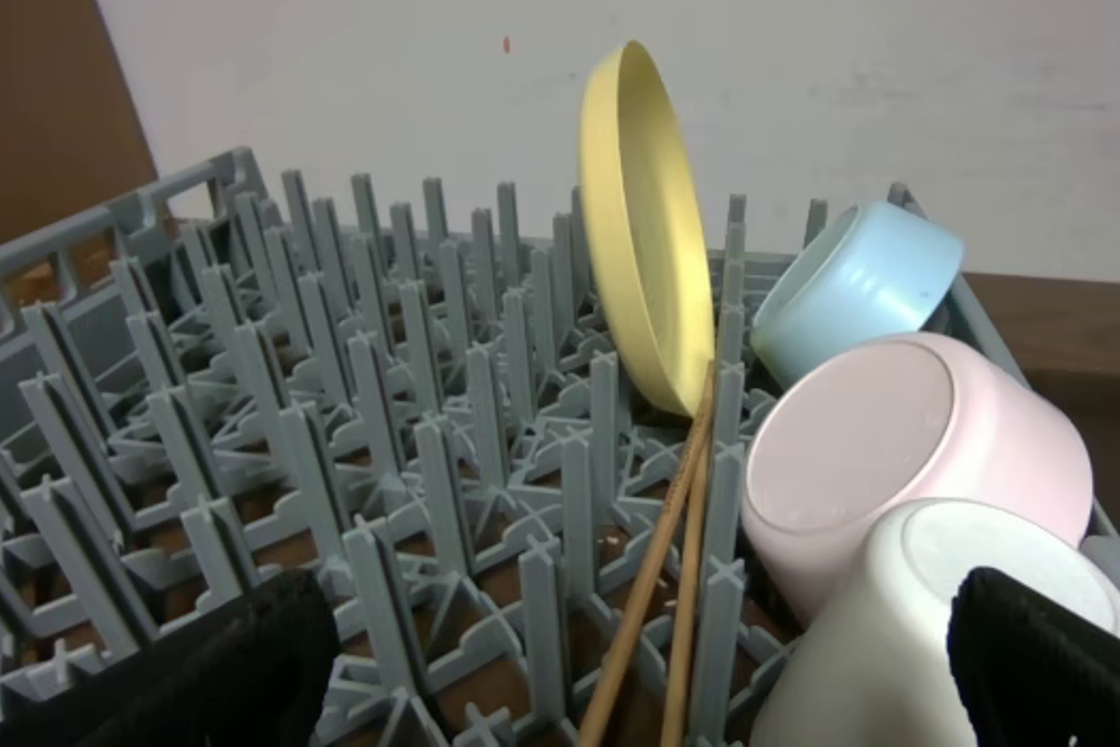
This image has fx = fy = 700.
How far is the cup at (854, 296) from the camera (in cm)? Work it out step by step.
Real size: about 10.3 cm
Edge pixels: (774, 377), (929, 222)
Apparent size = sqrt((929 - 774)^2 + (377 - 222)^2) = 219 px
Depth = focal length * real size / apparent size = 700 * 10.3 / 219 = 32.9 cm
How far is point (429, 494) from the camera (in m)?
0.266
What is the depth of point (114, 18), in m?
0.580
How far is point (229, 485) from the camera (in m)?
0.338
